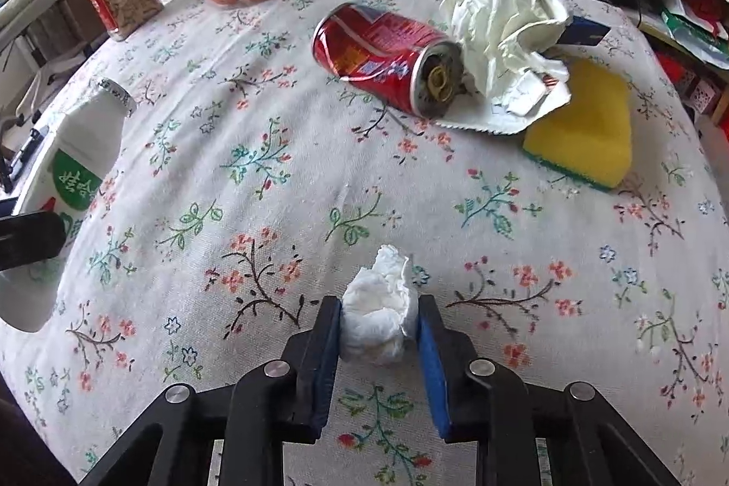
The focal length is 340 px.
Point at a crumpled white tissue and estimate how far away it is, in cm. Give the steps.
Location: (380, 314)
Edge pixels: (342, 304), (417, 304)
Apparent size = 417 - 342 = 75 px
True size ≈ 2.7 cm
Distance = focal length × true size / apparent size = 340 × 2.7 / 75 = 12.2 cm
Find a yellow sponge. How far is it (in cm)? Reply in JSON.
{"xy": [584, 127], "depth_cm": 14.2}
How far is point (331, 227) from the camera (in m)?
0.155
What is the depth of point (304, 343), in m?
0.092
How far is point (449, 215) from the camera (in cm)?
15.5
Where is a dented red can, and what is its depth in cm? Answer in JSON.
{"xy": [388, 59], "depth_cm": 16.8}
